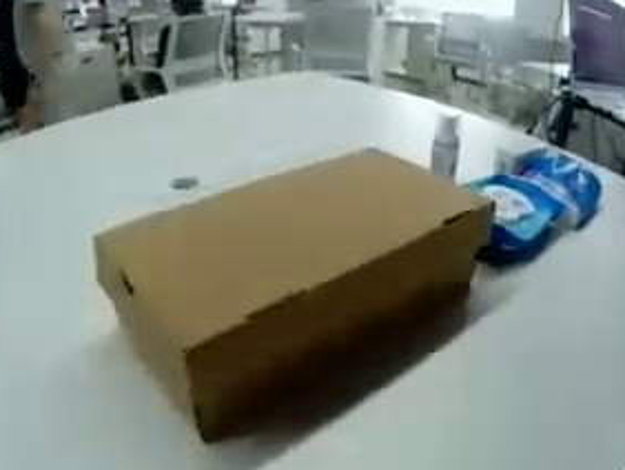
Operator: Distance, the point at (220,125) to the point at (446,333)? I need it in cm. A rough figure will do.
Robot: 64 centimeters.
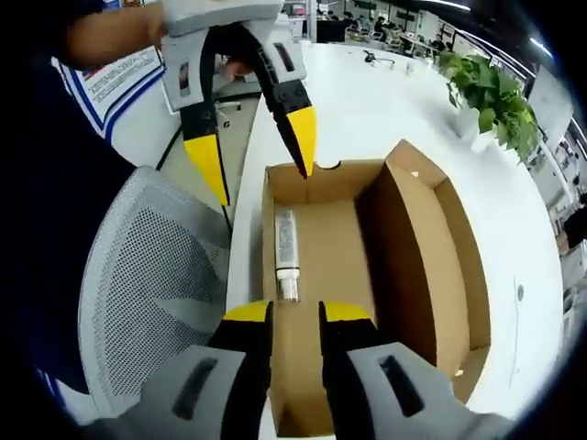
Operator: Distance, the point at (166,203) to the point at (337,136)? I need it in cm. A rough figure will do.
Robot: 35 centimeters.
